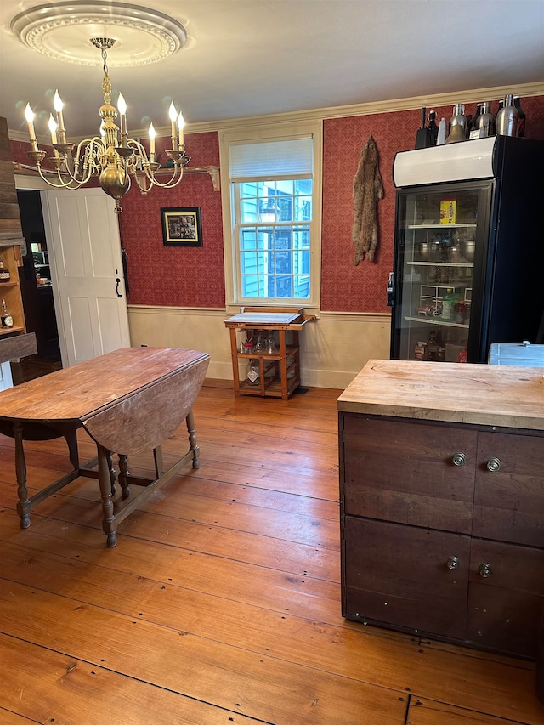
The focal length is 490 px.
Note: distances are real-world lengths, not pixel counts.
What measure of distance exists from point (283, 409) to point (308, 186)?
198cm

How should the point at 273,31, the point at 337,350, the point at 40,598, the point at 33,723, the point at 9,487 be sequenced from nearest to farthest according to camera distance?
the point at 33,723
the point at 40,598
the point at 273,31
the point at 9,487
the point at 337,350

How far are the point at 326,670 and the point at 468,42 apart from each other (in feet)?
10.0

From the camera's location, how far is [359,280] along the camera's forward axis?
429 centimetres

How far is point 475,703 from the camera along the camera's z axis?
4.86ft

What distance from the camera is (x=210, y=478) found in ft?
9.74

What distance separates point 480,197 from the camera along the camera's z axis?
299cm

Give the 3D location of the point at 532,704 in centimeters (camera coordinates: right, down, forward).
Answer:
(78, 102, 147)

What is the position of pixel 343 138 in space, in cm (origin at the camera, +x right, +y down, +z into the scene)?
(59, -186, 408)

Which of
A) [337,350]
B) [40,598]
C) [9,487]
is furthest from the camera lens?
[337,350]

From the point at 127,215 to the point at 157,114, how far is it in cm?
122

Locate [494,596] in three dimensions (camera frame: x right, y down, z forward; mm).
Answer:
(701, 737, 1554)

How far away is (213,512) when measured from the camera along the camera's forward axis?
259 cm

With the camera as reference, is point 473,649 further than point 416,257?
No

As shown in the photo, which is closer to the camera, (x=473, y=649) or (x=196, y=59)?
(x=473, y=649)

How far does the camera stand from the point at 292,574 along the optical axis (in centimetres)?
209

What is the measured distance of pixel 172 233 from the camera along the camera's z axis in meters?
4.86

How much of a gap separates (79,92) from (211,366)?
2623mm

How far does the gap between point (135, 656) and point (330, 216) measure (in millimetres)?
3571

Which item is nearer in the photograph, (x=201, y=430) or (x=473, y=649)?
(x=473, y=649)

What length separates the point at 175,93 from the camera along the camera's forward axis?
347 centimetres

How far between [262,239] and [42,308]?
3.29 metres

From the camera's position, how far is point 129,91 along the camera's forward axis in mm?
3365
